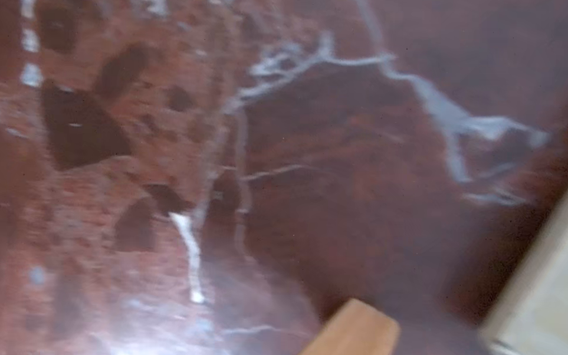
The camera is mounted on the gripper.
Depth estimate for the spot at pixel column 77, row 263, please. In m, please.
approx. 0.114 m
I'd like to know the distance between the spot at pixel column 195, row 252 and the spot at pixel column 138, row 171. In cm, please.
approx. 2.8 cm
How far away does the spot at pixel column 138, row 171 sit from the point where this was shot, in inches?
approx. 4.4 in
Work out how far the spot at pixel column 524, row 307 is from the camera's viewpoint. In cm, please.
approx. 11.6 cm
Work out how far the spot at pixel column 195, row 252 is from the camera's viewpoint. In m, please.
approx. 0.118 m
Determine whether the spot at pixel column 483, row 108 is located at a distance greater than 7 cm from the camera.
yes
